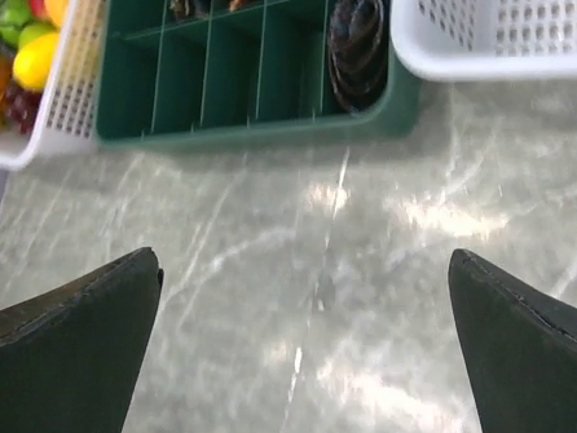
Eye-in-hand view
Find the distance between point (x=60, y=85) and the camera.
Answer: 0.513 m
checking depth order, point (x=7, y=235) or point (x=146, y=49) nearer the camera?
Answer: Point (x=146, y=49)
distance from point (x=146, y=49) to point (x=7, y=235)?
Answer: 0.355 m
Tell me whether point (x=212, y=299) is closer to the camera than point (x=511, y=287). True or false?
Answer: False
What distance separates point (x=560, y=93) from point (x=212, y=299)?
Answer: 0.353 m
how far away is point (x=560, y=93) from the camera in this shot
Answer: 0.354 m
